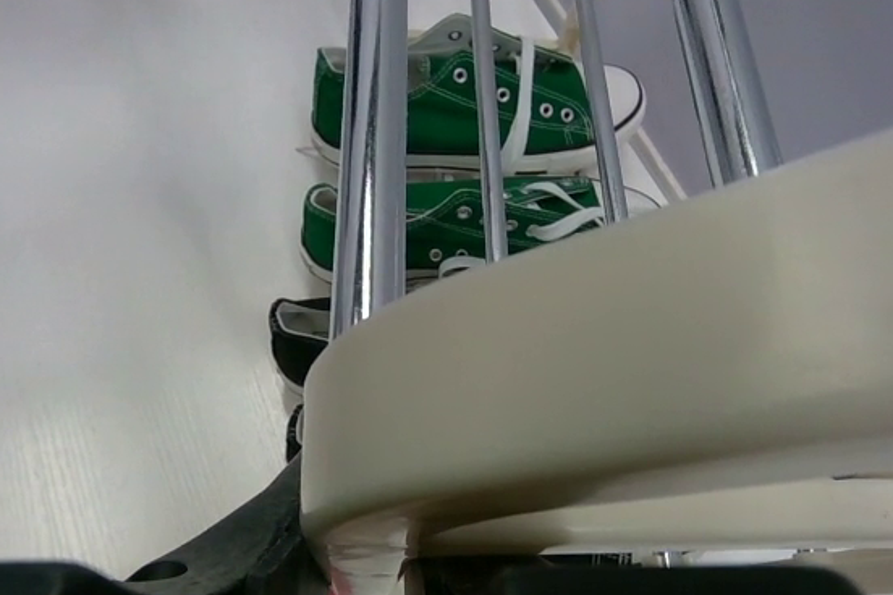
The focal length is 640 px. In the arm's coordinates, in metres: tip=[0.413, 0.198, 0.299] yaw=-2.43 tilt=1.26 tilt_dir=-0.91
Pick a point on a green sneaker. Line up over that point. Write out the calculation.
Green sneaker: pixel (541, 89)
Where the gripper would land: (326, 561)
Error right in the picture ≈ 0.146 m
Error up in the picture ≈ 0.328 m
Picture right, in the arm's axes = (cos(yaw), sin(yaw)) = (cos(-2.43), sin(-2.43)) = (-0.757, -0.653)
Picture up, in the arm's axes = (-sin(yaw), cos(yaw)) = (0.653, -0.757)
Move = error right × picture right + error up × picture up = 0.146 × (-0.757, -0.653) + 0.328 × (0.653, -0.757) = (0.104, -0.344) m
Goal = tip + move = (0.413, 0.198) + (0.104, -0.344) = (0.517, -0.146) m
Distance to move = √(0.104² + (-0.344)²) = 0.359 m
Lined up to begin with (within 0.02 m)? 0.359 ≥ 0.02, so no
